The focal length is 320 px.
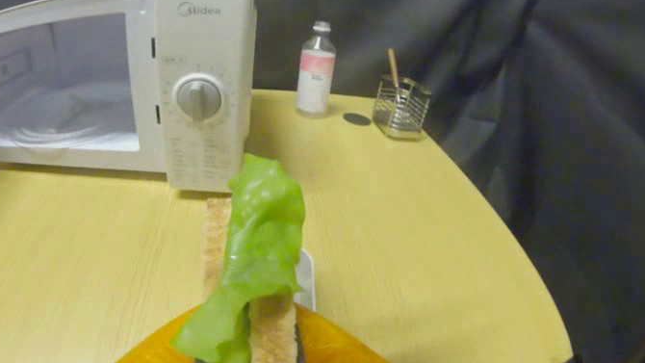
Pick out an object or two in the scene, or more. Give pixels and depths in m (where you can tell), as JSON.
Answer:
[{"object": "microwave", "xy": [198, 85], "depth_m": 0.242}, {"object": "white tray", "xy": [307, 277]}, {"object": "bottle", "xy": [315, 67], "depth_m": 0.521}, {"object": "wire holder", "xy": [400, 106]}, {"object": "sandwich", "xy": [266, 325], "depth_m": 0.095}]

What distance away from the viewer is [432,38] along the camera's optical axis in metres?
0.639

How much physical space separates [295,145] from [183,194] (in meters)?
0.208

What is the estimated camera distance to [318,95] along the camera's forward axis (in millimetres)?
563

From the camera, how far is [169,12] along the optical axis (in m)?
0.198

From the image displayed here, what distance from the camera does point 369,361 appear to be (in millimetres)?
91

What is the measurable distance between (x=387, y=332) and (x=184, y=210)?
10.10 inches

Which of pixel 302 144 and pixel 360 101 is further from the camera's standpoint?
pixel 360 101

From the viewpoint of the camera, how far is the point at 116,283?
21.7cm

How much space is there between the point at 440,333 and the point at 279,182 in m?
0.255

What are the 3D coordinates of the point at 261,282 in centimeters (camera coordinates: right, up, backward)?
(-1.9, -3.8, -9.6)

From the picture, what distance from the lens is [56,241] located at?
227mm

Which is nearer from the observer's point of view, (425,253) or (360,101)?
(425,253)

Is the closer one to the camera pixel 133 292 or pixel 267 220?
pixel 267 220

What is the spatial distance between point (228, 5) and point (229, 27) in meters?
0.023

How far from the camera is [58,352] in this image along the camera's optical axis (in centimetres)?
14.0

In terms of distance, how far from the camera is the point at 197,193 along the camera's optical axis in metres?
0.346

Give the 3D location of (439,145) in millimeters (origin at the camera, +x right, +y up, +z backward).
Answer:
(352, 115, -870)
